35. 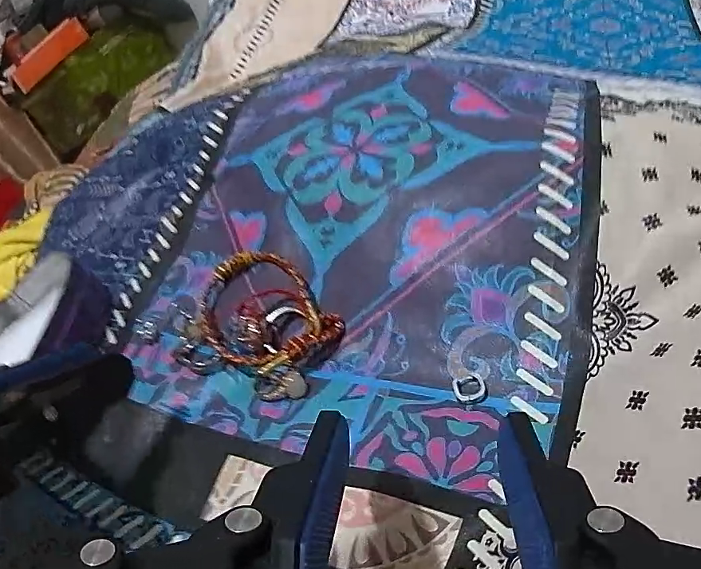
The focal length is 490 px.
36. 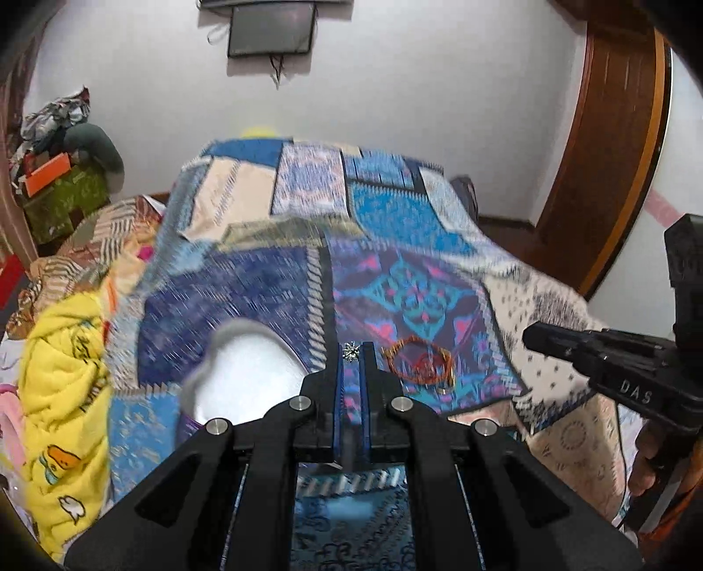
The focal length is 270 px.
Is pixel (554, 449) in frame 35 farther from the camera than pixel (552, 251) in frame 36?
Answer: No.
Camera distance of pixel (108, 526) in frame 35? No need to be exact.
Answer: 16 cm.
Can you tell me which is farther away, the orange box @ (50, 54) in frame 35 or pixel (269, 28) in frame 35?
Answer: The orange box @ (50, 54) in frame 35.
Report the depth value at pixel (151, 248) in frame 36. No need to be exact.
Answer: 45 cm.
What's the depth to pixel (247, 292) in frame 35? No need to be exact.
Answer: 22 cm.
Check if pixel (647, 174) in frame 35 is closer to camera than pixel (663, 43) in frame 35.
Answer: Yes.
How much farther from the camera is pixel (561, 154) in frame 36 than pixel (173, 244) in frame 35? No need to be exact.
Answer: 118 cm.
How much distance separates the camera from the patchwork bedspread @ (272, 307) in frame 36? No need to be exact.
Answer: 26 cm.
